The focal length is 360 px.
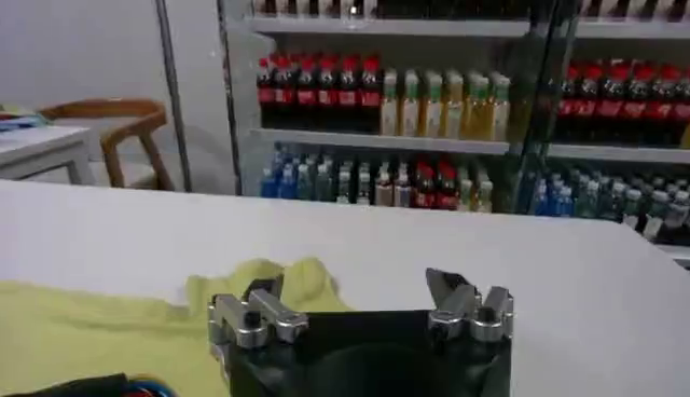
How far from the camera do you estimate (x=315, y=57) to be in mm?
1230

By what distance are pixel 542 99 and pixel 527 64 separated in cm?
12.5

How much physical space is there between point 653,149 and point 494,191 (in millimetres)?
481

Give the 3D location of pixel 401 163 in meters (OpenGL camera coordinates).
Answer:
(0.206, 0.165, -1.407)

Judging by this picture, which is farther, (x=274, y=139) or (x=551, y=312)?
(x=274, y=139)

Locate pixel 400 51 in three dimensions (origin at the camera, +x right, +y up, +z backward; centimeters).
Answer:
(20.5, 61.4, -142.0)

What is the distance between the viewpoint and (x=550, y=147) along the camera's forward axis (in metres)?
1.11

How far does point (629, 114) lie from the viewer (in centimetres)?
110.5

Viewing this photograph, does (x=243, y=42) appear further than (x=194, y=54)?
No

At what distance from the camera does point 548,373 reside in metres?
0.27

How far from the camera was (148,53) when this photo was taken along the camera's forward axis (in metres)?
1.80

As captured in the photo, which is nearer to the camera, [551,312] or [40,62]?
[551,312]

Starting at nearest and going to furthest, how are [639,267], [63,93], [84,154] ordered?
[639,267] → [84,154] → [63,93]

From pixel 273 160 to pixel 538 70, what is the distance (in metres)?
0.98

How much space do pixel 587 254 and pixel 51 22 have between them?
8.133 feet

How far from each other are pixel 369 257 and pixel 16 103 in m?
2.58

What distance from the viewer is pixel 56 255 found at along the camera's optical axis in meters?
0.41

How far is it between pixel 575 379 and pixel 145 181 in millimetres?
1618

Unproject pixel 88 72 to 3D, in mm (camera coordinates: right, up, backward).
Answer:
(-1397, 710, -1894)

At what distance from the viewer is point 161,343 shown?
29.0 cm

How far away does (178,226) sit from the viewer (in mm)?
475

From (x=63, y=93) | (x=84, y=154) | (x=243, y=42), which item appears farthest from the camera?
(x=63, y=93)

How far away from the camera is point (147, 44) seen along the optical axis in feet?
5.86
